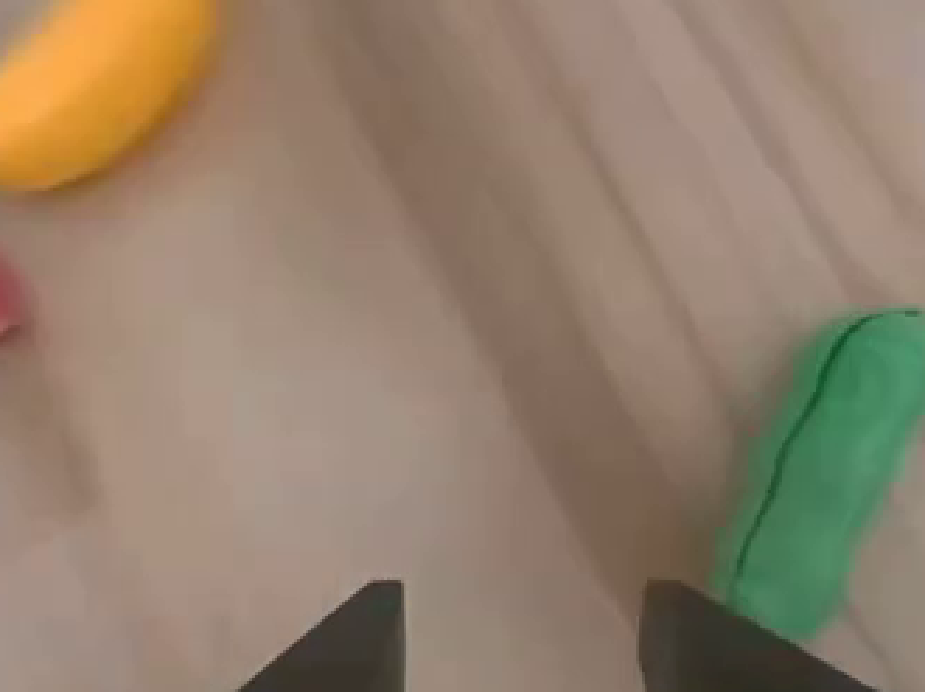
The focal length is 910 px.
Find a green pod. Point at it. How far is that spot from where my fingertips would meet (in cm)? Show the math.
Where the fingertips would meet: at (538, 607), depth ≈ 10.9 cm
Green pod: at (833, 446), depth ≈ 20.2 cm
Forward = object depth - fingertip depth = 20.2 - 10.9 = 9.3 cm
Right of the fingertips ≈ 7.5 cm
Down from the fingertips ≈ -2.0 cm
Straight-line distance = √(forward² + right² + down²) = √(9.3² + 7.5² + (-2.0)²) = 12.1 cm
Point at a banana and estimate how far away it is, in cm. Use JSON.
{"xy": [85, 82], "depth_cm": 22.4}
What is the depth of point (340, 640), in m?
0.087
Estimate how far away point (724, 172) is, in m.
0.232
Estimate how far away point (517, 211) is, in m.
0.239
